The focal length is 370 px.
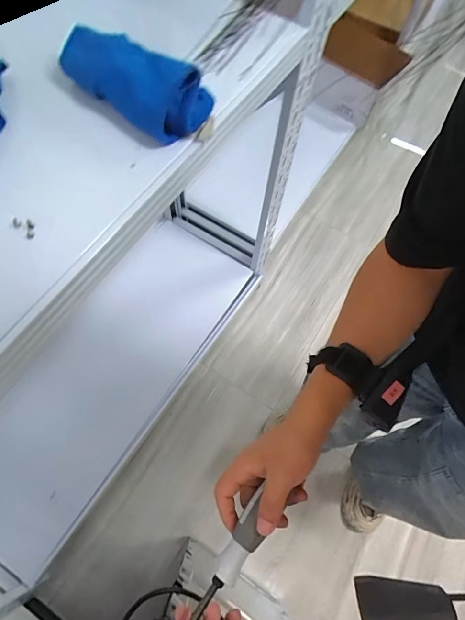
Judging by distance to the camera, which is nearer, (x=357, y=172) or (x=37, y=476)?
(x=37, y=476)

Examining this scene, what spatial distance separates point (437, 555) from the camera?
1094 mm

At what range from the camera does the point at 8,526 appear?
0.932 meters

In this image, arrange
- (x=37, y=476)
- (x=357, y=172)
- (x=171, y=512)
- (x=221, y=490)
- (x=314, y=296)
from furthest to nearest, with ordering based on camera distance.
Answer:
(x=357, y=172), (x=314, y=296), (x=171, y=512), (x=37, y=476), (x=221, y=490)

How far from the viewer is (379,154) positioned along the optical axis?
5.693 feet

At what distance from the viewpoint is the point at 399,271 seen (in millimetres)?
374

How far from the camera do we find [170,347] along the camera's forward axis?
1.195m

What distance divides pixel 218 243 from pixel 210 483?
2.631 ft

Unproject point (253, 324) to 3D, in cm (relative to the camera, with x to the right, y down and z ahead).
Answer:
(7.5, 5.1, 134.2)

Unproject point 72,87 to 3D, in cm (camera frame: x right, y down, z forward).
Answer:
(-21.6, -30.1, 50.4)

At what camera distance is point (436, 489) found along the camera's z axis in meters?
0.733

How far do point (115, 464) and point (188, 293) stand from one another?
0.558m

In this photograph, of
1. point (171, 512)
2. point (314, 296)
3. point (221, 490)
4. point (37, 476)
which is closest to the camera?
point (221, 490)

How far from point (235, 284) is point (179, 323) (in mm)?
242

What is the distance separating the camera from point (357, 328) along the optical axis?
38.5 cm

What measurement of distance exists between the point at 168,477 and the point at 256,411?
0.353 m

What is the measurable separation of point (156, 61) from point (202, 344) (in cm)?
91.3

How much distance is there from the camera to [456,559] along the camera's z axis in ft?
3.589

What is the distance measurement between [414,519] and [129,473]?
77.1 cm

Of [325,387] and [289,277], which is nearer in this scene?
[325,387]

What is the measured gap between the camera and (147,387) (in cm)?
115.7

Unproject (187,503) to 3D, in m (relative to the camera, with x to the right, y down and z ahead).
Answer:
(-0.137, 0.590, 1.132)

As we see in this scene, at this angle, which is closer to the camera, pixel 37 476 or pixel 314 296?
pixel 37 476
